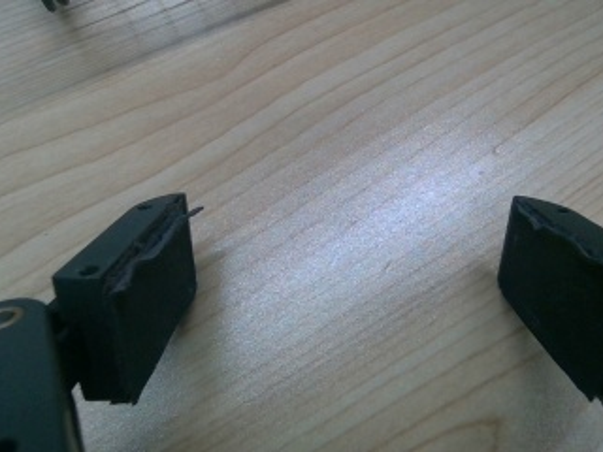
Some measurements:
Of the two, pixel (42,36) and pixel (472,123), the farther is pixel (42,36).
Looking through the camera, pixel (202,72) is about 134mm away.
Pixel (272,326) and pixel (415,136) differ in depth, and the closer of them is pixel (272,326).
The photo places pixel (300,164) at a depth of 118mm.
The distance between the lens and pixel (332,121) is 125mm.
The 3D distance between pixel (202,72) and pixel (415,136) comes to 71mm.
